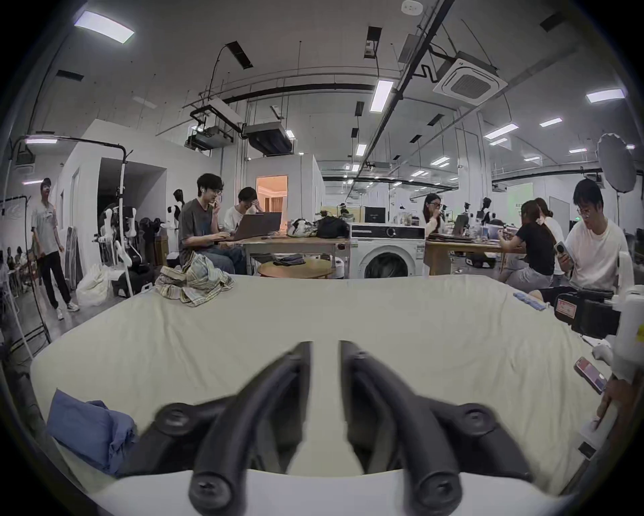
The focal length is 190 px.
**Question:** What's the depth to the surface at (266, 98)? Roughly is fine. Reply in plain English.
**Answer:** The photo places the surface at (266, 98) at a depth of 4.6 m.

**Question:** Which one is less deep in the scene, the surface at (197, 130) or the surface at (261, 250)? Reply in plain English.
**Answer:** Comparing how far the surface at (197, 130) and the surface at (261, 250) are from the camera, the nearer is the surface at (261, 250).

**Question:** Tell me the distance between the camera and the surface at (242, 177). Roughly is fine. Reply in plain English.
**Answer:** From the viewpoint of this photo, the surface at (242, 177) is 5.7 m away.

**Question:** Say the depth of the surface at (368, 92). Roughly is fine. Reply in plain English.
**Answer:** The surface at (368, 92) is at a depth of 4.4 m.

